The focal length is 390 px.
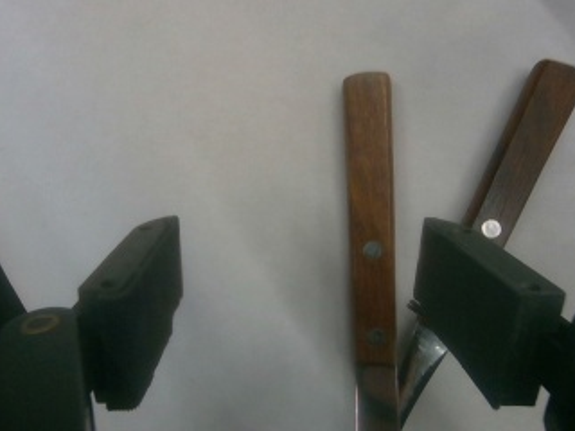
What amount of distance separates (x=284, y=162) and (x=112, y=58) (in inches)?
3.20

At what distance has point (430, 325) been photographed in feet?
0.319

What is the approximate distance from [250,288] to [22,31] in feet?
0.463

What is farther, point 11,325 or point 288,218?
point 288,218

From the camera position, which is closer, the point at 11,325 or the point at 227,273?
the point at 11,325

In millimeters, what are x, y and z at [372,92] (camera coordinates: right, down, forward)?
(29, -42, 135)

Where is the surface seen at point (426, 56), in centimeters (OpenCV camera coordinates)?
(5.1, -5.8, 14.5)

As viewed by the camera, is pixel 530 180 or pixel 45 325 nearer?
pixel 45 325

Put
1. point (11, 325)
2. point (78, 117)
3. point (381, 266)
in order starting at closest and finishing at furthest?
1. point (11, 325)
2. point (381, 266)
3. point (78, 117)

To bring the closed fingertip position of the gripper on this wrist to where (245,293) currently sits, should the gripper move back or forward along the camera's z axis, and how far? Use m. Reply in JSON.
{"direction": "forward", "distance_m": 0.027}

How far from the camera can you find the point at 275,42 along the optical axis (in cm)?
14.8

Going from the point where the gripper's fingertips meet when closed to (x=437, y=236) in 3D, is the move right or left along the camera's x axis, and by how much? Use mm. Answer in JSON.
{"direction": "right", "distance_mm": 33}

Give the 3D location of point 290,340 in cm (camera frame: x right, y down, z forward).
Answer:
(0.1, 4.4, 13.8)

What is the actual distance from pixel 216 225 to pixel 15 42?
0.115 m

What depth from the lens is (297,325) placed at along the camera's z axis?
138 millimetres

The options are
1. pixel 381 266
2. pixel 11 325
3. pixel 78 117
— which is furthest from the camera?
pixel 78 117

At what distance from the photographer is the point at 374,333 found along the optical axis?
0.416 ft

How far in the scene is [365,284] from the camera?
5.06 inches

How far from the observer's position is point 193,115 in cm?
14.7

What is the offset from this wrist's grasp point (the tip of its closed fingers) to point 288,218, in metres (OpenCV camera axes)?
(-0.002, -0.008, 0.029)

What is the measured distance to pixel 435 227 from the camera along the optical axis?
0.312 feet

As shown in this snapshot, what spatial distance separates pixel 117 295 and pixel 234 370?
83 millimetres

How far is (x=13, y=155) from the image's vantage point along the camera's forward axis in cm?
14.8

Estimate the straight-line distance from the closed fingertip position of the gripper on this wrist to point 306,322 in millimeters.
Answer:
39

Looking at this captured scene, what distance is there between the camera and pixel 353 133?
135 mm

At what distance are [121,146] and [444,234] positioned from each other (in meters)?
0.118

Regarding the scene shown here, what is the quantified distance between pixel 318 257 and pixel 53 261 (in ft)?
0.331
